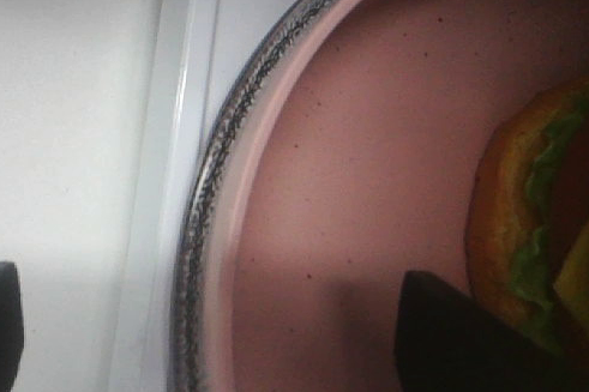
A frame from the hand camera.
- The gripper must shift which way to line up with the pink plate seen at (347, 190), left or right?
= right
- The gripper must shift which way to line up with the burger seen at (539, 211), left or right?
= right
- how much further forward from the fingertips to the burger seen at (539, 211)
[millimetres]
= 49
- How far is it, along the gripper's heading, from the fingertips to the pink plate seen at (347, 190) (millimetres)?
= 58
